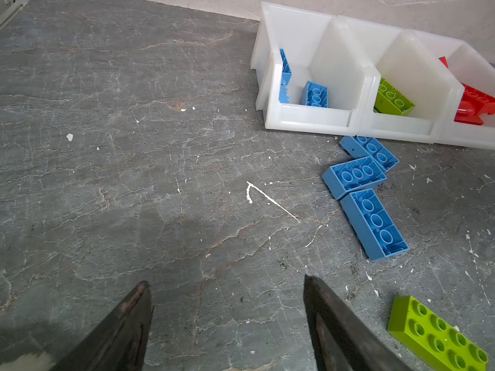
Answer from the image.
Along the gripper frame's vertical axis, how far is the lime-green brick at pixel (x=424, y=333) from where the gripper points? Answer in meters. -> You'd move 0.10 m down.
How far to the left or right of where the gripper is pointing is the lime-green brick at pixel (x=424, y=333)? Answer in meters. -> From here, 0.16 m to the right.
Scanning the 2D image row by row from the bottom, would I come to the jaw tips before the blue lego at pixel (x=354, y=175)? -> Yes.
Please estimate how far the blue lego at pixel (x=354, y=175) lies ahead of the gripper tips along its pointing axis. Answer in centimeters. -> It's 15 cm.
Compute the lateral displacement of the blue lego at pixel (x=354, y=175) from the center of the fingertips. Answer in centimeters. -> That's 14 cm to the right.
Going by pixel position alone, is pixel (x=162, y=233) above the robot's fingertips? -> Yes.
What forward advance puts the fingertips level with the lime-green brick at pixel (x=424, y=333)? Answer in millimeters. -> Approx. 37 mm.
